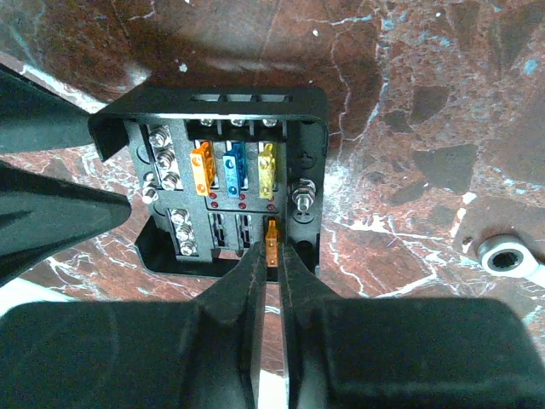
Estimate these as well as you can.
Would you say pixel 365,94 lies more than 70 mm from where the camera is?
yep

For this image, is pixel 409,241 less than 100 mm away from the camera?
nope

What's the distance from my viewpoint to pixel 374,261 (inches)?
Roughly 7.4 in.

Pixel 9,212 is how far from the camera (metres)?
It's 0.092 m away.

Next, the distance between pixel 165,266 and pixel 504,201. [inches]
The distance is about 6.5 in.

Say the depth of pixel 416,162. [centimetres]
The camera is 14.8 cm from pixel 416,162.

